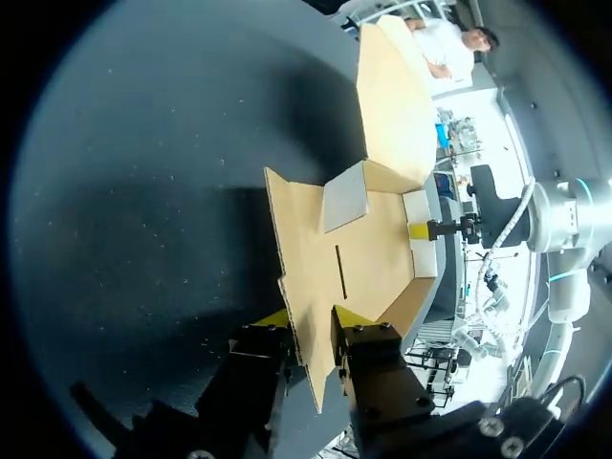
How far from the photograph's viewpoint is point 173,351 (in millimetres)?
67

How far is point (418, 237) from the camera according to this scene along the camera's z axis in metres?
0.28

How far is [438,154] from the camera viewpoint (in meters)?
3.33

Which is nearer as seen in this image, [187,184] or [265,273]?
[187,184]

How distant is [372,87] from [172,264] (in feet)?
0.51

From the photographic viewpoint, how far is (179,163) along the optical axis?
8.0 cm

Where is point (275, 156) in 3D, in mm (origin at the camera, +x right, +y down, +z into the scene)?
(-27, -54, 126)

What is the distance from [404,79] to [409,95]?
0.02 metres

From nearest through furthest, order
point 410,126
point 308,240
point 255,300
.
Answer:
point 255,300
point 308,240
point 410,126

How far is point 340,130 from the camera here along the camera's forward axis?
18.8cm

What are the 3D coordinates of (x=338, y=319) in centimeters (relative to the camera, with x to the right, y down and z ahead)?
(1.1, 4.2, 9.5)

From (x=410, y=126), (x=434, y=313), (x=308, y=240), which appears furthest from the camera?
(x=434, y=313)

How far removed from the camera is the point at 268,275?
11.3 centimetres

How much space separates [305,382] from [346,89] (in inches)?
12.93

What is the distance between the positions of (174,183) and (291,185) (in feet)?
0.24

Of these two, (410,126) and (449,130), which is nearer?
(410,126)

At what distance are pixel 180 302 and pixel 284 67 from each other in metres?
0.20

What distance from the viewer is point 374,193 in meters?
0.22

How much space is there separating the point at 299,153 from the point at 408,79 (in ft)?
0.47

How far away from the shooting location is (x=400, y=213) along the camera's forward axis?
0.912 ft

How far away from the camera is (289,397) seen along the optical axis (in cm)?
11.0

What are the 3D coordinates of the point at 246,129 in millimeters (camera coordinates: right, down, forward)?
(-44, -68, 110)

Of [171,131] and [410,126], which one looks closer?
[171,131]
